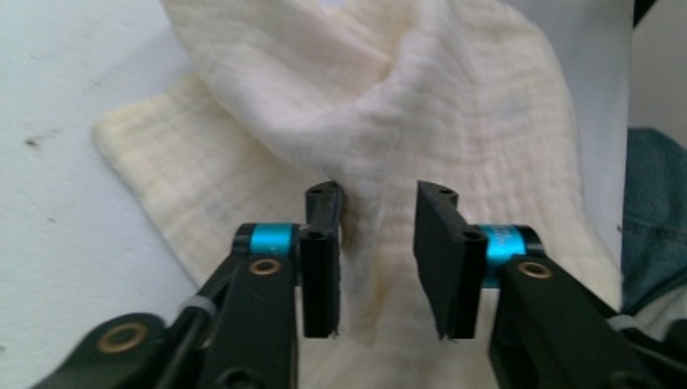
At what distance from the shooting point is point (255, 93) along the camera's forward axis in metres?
0.150

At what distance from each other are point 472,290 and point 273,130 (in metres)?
0.095

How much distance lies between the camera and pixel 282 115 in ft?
0.469

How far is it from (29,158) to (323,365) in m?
0.155

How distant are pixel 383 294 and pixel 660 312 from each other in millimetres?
223

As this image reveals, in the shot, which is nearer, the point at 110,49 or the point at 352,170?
the point at 352,170

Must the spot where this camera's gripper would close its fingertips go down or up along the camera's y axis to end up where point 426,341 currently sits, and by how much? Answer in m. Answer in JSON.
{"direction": "down", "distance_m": 0.040}

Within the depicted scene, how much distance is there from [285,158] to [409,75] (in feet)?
0.216

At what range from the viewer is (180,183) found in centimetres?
15.6

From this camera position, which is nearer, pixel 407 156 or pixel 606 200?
pixel 407 156

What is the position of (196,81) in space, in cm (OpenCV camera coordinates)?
(-7.8, -6.0, 18.6)

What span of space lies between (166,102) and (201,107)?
0.059ft

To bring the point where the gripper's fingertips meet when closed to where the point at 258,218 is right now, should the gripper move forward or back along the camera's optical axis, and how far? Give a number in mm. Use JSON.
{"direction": "forward", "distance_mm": 33}

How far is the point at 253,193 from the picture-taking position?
15.5cm

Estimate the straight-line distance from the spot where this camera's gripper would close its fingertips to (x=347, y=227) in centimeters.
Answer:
1.2

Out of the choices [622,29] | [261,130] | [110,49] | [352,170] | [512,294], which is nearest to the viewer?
[512,294]

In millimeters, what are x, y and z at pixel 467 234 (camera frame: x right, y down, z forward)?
(27, 9, 76)

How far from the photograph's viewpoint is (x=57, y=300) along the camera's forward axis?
12.7 centimetres

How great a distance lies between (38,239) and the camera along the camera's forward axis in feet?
0.450

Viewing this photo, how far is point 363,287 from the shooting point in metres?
0.119

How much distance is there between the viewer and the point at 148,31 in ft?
0.664

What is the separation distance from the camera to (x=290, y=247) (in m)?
0.081

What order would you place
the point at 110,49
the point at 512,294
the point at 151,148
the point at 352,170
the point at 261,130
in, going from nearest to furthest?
the point at 512,294 < the point at 352,170 < the point at 261,130 < the point at 151,148 < the point at 110,49

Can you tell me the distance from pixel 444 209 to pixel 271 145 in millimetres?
79

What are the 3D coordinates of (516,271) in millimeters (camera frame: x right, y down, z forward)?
(35, 15, 70)

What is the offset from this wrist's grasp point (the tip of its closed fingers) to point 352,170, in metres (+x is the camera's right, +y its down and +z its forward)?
(-0.007, -0.015, 0.003)
